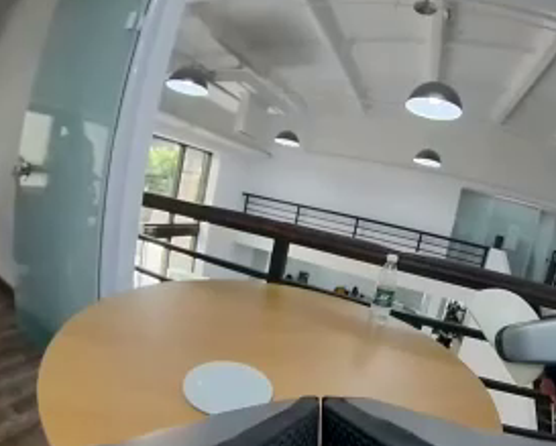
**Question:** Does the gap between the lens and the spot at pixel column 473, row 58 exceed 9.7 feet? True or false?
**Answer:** True.

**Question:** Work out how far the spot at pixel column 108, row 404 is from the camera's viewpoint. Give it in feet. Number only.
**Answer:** 1.3

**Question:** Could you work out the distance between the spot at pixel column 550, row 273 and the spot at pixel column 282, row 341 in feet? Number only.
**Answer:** 23.6

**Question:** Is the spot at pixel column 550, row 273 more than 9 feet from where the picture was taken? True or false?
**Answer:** True.

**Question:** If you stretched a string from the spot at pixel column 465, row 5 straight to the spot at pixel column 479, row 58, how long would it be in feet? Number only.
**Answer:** 3.9

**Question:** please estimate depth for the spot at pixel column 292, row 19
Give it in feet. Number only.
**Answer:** 12.8

